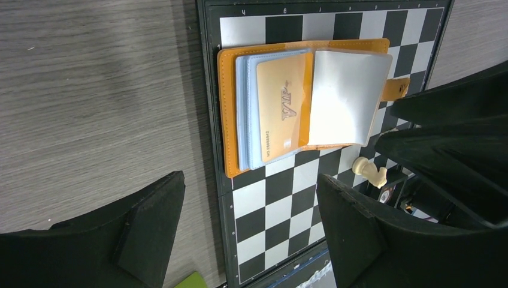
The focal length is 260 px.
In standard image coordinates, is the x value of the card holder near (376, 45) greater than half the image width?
yes

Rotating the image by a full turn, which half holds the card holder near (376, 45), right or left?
right

